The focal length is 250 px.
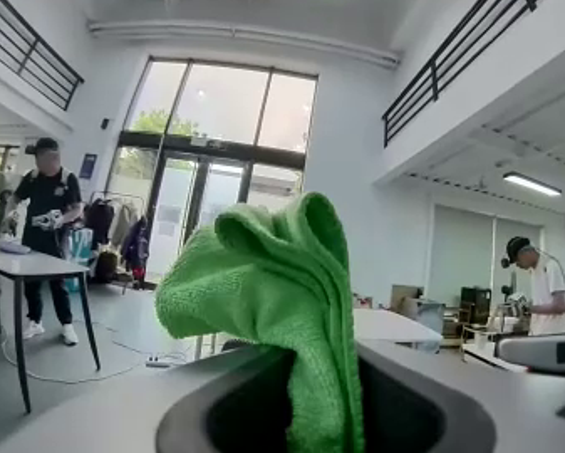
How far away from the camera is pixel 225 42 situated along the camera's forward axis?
4.29 meters

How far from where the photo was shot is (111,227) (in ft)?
12.09

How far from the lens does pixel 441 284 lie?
4.13 m

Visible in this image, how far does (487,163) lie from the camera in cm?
293.8

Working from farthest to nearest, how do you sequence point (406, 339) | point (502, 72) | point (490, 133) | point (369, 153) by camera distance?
1. point (369, 153)
2. point (490, 133)
3. point (502, 72)
4. point (406, 339)

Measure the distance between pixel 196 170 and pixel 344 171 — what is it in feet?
8.50

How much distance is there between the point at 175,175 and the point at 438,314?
5.02 metres

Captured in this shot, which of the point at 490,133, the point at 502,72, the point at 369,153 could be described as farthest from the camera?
the point at 369,153

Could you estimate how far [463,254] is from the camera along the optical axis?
13.867ft

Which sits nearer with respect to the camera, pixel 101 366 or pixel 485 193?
pixel 101 366

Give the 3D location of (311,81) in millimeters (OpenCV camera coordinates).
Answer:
(534, -2960, 4682)

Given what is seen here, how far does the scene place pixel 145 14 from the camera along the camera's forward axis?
398.3cm

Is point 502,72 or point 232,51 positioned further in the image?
point 232,51

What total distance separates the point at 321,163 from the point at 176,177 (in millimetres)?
2550

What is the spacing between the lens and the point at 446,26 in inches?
92.85

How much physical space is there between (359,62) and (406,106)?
176.4cm

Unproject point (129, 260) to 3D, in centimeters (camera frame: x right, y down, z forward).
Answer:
(-246.2, 56.2, 382.3)

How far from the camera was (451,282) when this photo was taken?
4.15m

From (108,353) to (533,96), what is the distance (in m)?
4.33

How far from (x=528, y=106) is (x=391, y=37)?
10.874 ft

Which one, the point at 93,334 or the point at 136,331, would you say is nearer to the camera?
the point at 93,334

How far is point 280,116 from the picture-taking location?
4560 mm

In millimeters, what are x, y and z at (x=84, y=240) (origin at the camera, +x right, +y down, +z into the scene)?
(-2836, 223, 3207)
